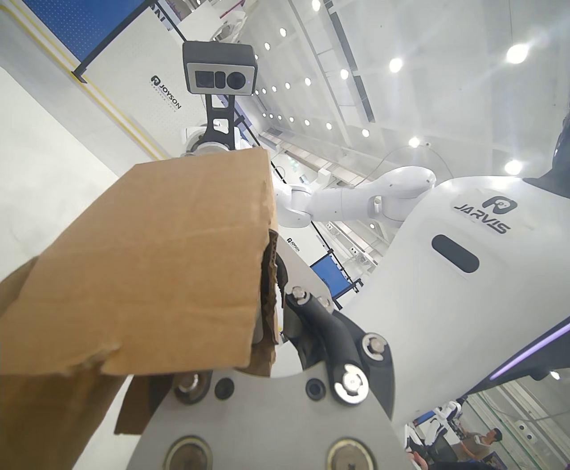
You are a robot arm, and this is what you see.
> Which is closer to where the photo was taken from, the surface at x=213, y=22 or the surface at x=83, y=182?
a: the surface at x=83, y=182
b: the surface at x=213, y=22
a
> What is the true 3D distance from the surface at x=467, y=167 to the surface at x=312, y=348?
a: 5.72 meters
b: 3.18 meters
a
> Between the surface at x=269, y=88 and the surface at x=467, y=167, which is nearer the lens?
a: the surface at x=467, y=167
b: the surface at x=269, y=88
a
